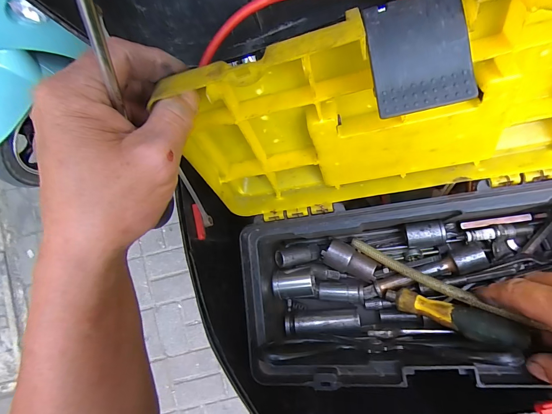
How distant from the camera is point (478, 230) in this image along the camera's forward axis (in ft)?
0.960

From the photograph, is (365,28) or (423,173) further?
(423,173)

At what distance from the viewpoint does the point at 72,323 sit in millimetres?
164

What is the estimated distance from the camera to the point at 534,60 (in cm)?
18.8

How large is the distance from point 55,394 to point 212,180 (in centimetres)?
16.6

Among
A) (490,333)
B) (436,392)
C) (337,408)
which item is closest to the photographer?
(490,333)

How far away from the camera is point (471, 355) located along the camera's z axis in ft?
0.754

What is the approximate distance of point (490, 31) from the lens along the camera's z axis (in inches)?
6.82

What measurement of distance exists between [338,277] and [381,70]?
0.232 metres

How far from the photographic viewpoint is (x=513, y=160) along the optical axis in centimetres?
23.2

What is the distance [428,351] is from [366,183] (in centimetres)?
14.5

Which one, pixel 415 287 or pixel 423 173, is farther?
pixel 415 287

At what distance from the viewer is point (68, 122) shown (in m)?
0.146

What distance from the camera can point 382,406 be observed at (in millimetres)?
297

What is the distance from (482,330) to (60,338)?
29.6 cm

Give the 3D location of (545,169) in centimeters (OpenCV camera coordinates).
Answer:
(19.9, -2.8, 22.6)

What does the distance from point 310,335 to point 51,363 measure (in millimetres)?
221

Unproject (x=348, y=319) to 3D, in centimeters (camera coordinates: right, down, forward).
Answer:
(7.4, 11.4, 31.1)

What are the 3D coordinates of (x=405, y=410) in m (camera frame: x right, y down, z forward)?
(0.122, 0.192, 0.288)

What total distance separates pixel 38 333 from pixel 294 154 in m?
0.200

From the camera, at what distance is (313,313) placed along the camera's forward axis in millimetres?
324

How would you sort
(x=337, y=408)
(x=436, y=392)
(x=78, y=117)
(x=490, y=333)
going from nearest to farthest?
(x=78, y=117)
(x=490, y=333)
(x=436, y=392)
(x=337, y=408)

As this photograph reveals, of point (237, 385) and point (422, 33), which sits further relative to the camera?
point (237, 385)
